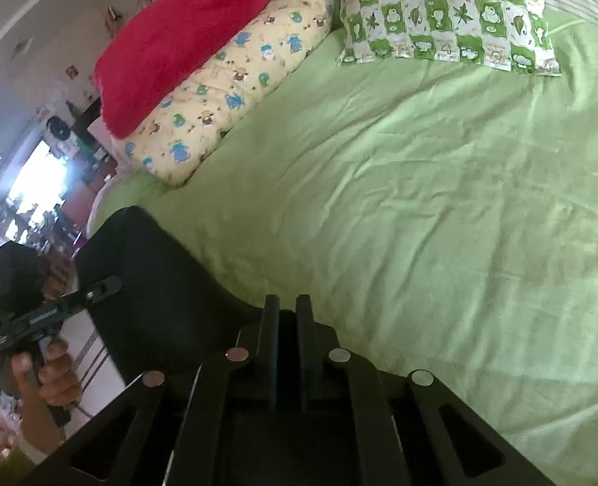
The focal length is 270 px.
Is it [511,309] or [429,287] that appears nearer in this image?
[511,309]

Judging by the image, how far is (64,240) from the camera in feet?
10.454

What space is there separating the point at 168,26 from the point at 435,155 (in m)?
0.495

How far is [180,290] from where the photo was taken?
7.44 inches

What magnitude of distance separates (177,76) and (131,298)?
395mm

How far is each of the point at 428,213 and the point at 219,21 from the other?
0.483 meters

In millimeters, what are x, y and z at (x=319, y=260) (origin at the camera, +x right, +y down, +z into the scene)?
(17, 14, 224)

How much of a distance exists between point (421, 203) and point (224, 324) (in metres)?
0.175

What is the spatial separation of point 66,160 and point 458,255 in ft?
10.262

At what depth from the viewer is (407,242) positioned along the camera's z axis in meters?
0.191

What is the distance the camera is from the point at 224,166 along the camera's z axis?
386 millimetres

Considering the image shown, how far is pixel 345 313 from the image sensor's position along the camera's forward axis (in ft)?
0.622

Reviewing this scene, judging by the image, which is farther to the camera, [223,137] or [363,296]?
[223,137]

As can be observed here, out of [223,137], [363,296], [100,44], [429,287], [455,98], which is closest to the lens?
[429,287]

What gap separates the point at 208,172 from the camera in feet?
1.327

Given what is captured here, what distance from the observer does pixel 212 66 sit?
1.304ft

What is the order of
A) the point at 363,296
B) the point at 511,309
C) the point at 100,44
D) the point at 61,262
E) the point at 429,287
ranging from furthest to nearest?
the point at 61,262, the point at 100,44, the point at 363,296, the point at 429,287, the point at 511,309

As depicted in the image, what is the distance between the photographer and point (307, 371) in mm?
77

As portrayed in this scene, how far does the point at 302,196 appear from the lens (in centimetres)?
27.3

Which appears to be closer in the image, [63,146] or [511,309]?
[511,309]

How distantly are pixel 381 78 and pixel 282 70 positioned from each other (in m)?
0.214

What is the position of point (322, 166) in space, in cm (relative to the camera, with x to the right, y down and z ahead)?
(2.6, -8.2, 28.2)

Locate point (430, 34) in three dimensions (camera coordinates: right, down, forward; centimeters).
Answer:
(17.6, -26.5, 24.0)
